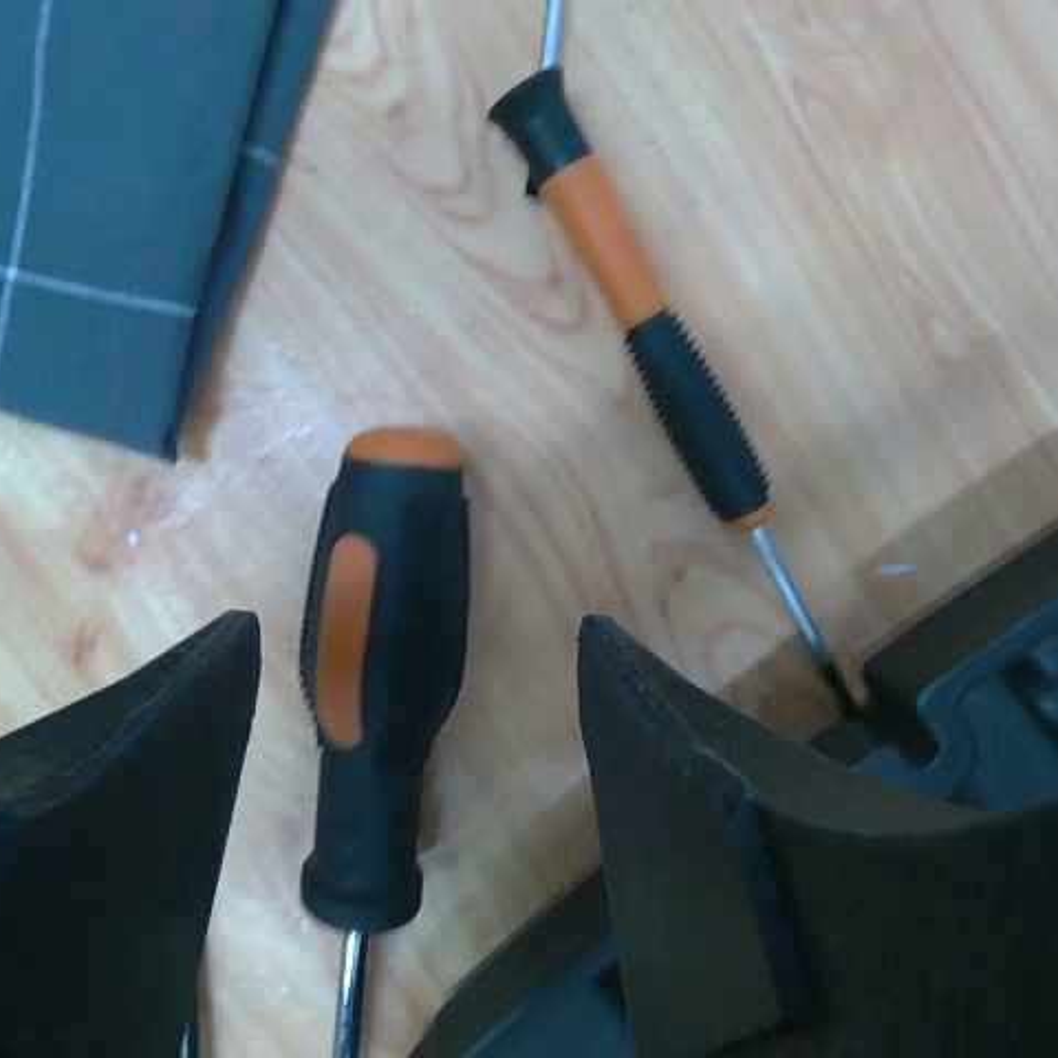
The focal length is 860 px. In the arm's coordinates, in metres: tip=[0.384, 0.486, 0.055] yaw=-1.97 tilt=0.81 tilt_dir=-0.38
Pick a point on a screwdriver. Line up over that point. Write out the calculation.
Screwdriver: at (534, 115)
Where the gripper would land: (416, 631)
Error right in the picture ≈ 0.021 m
Error up in the picture ≈ 0.092 m
Picture right, in the arm's axes = (cos(yaw), sin(yaw)) = (cos(-1.97), sin(-1.97)) = (-0.389, -0.921)
Picture up, in the arm's axes = (-sin(yaw), cos(yaw)) = (0.921, -0.389)
Move = error right * picture right + error up * picture up = 0.021 * (-0.389, -0.921) + 0.092 * (0.921, -0.389) = (0.077, -0.055) m
Target = tip + move = (0.384, 0.486) + (0.077, -0.055) = (0.461, 0.431) m
Length of the move = sqrt(0.077^2 + (-0.055)^2) = 0.095 m
Lined up to begin with (within 0.02 m)? 0.095 >= 0.02, so no
